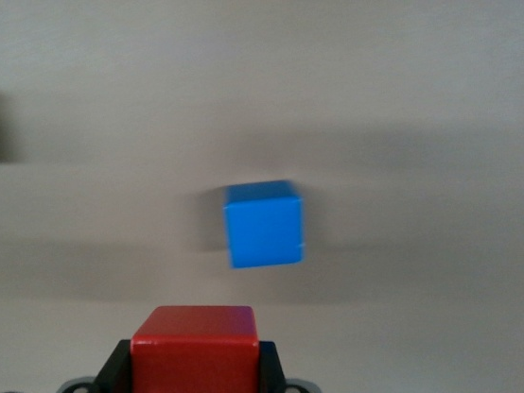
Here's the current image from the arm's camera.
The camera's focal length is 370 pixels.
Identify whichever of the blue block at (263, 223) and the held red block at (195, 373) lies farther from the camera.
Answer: blue block
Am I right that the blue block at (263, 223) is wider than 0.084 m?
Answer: no
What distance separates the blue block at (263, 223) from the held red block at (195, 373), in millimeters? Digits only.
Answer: 126
